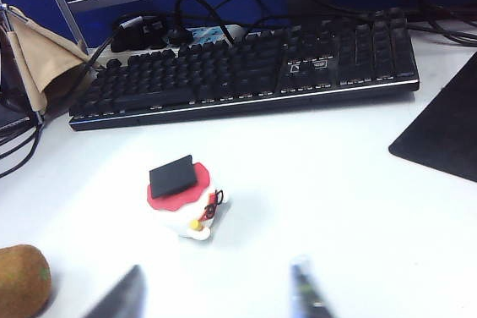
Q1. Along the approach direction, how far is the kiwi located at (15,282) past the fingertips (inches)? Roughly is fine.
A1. 4

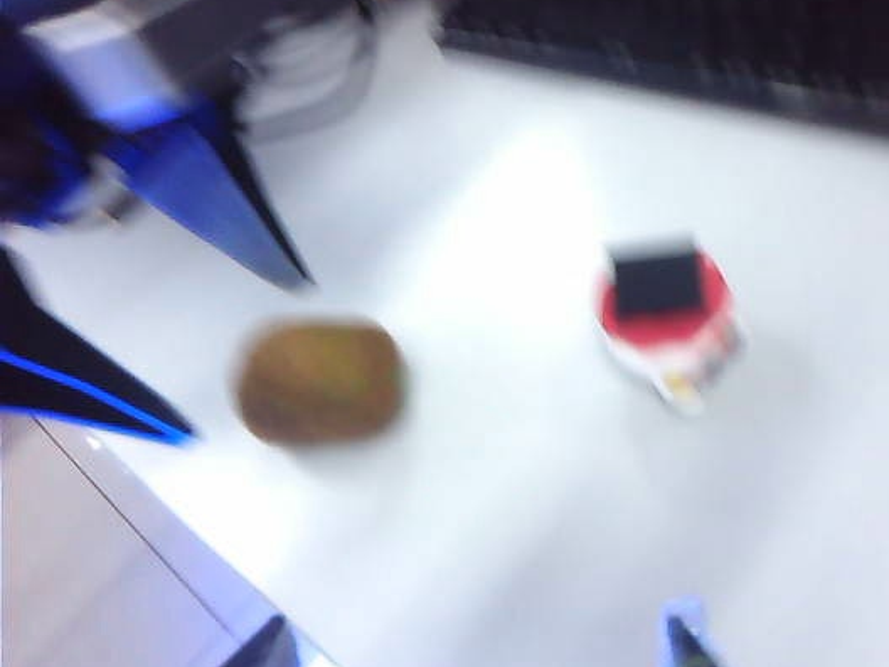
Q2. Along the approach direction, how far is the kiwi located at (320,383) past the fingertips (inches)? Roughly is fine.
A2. 7

